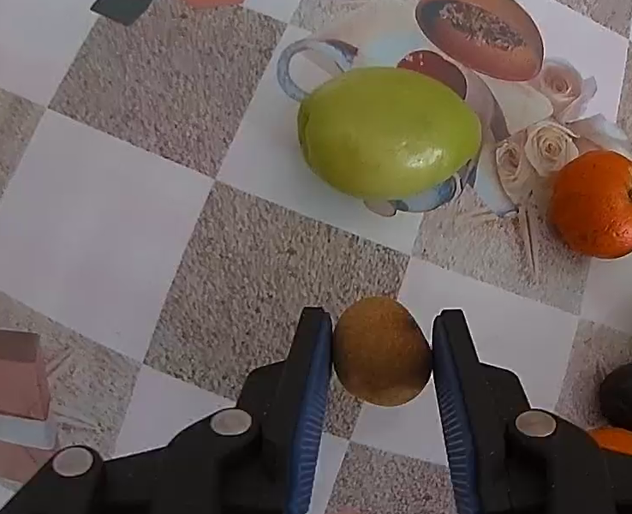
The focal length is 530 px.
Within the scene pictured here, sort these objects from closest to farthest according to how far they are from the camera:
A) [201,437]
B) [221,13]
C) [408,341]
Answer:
[201,437] → [408,341] → [221,13]

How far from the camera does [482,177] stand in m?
0.173

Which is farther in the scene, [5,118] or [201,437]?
[5,118]

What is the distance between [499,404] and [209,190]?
0.110m

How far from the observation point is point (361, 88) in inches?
5.40

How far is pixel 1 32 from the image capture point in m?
0.160

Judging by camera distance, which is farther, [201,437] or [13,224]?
[13,224]

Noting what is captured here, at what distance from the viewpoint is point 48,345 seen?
15.0cm

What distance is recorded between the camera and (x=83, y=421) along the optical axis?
0.148 meters

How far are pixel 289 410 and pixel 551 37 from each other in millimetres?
177

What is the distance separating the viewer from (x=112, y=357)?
15.2 centimetres

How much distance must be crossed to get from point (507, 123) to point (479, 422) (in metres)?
0.128

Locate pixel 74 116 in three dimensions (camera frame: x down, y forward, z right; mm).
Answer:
(-44, 160, -83)

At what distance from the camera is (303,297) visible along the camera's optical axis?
6.34 inches

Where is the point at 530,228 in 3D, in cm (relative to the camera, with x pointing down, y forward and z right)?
(-0.9, 17.2, 7.4)

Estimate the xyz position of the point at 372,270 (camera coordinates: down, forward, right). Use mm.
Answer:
(4, 164, 17)

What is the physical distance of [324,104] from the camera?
0.138 meters

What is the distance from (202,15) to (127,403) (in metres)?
0.131

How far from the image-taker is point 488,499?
6.8 centimetres

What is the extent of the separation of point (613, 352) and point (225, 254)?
0.141m

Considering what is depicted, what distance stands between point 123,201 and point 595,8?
0.672 ft

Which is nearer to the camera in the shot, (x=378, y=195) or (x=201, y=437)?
(x=201, y=437)

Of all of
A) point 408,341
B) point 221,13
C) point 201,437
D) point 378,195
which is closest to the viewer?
point 201,437
